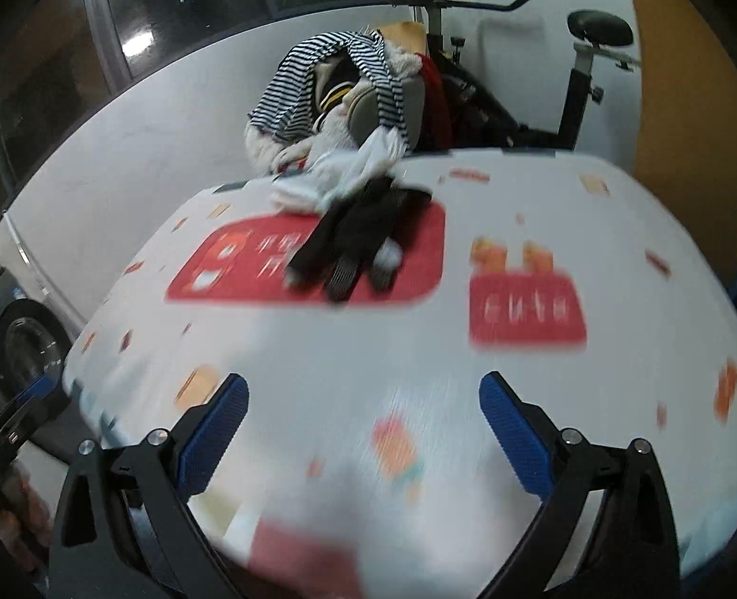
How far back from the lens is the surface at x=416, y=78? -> 629 millimetres.
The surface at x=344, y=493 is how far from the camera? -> 145 millimetres.
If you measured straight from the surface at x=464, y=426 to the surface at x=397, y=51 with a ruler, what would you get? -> 910 millimetres.
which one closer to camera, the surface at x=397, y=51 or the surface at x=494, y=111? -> The surface at x=397, y=51.
